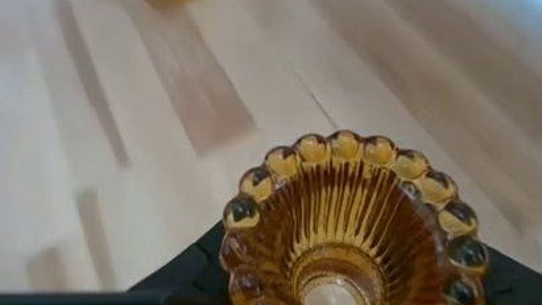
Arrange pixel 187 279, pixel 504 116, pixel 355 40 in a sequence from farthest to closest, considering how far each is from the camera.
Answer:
pixel 355 40
pixel 504 116
pixel 187 279

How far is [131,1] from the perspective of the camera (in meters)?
0.387

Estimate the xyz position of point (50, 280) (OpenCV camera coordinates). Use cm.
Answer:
(-13.8, 8.0, 27.5)

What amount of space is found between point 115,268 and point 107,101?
0.441 feet

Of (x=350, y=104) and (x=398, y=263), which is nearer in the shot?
(x=398, y=263)

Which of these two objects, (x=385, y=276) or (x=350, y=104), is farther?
(x=350, y=104)

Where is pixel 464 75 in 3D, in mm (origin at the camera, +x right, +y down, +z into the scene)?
(127, -50, 272)

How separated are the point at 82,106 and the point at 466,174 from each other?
28.2 cm

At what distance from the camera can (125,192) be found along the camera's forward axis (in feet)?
0.959

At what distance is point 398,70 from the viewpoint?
28.6cm

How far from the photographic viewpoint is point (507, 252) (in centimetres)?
21.9

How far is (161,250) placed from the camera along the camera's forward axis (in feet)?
0.874

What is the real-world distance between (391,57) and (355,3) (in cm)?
6.1

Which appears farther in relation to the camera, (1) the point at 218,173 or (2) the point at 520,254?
(1) the point at 218,173

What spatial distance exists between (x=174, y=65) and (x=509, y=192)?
250mm

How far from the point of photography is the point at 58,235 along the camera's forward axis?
0.947 feet

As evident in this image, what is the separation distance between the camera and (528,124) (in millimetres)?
247

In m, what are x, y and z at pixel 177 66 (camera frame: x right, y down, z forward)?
(-0.073, -0.067, 0.335)

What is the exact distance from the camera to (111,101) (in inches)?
13.19

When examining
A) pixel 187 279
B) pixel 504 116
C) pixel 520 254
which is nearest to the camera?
pixel 187 279

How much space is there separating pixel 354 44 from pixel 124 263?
21.3 cm

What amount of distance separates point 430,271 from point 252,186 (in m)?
0.033

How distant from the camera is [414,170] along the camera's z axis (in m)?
0.074
